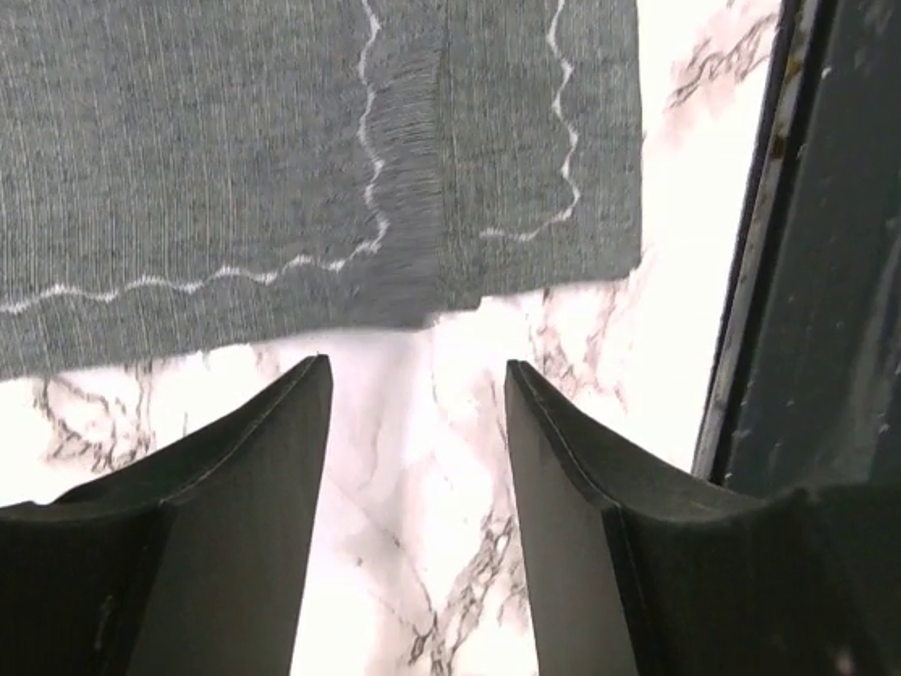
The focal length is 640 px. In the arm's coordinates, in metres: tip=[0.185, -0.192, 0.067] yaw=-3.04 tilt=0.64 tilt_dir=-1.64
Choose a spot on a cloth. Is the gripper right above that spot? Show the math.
Cloth: at (217, 122)
Where the gripper would land: (399, 318)
Gap right in the picture ≈ -0.048 m
Gap up in the picture ≈ 0.059 m
Picture right, in the arm's axes = (cos(yaw), sin(yaw)) = (cos(-3.04), sin(-3.04)) = (-0.995, -0.101)
Picture up, in the arm's axes = (-sin(yaw), cos(yaw)) = (0.101, -0.995)
Move = gap right × picture right + gap up × picture up = -0.048 × (-0.995, -0.101) + 0.059 × (0.101, -0.995) = (0.054, -0.054) m
New position = tip + move = (0.185, -0.192) + (0.054, -0.054) = (0.239, -0.246) m
Length of the move = √(0.054² + (-0.054)²) = 0.076 m
Lined up (within 0.02 m)? 0.076 ≥ 0.02, so no
